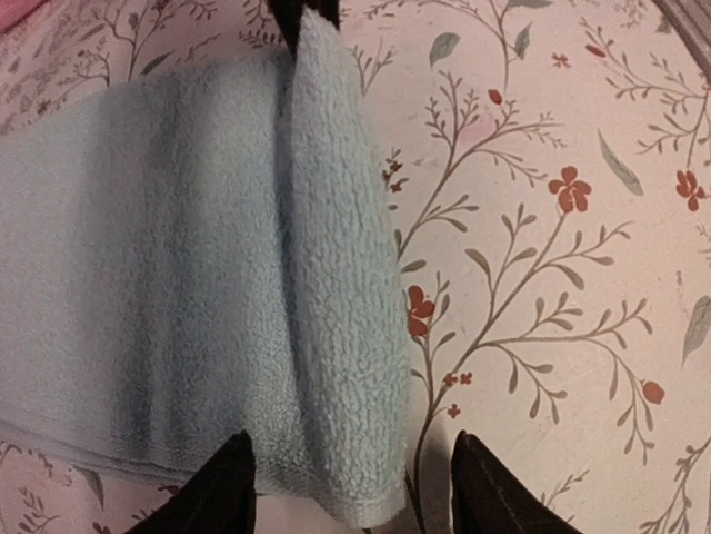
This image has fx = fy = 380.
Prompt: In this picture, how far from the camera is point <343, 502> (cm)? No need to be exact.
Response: Roughly 9 cm

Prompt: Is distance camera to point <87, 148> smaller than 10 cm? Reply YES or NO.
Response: NO

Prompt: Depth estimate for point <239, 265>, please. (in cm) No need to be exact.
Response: Roughly 12 cm

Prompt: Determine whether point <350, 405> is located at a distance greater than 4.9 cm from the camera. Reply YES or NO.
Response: YES

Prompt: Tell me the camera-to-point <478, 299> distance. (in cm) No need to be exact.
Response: Roughly 11 cm

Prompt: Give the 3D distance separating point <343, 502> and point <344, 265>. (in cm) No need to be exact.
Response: Roughly 6 cm

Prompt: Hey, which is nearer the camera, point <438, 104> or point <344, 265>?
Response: Point <344, 265>

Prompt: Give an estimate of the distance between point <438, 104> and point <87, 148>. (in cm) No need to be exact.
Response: Roughly 16 cm

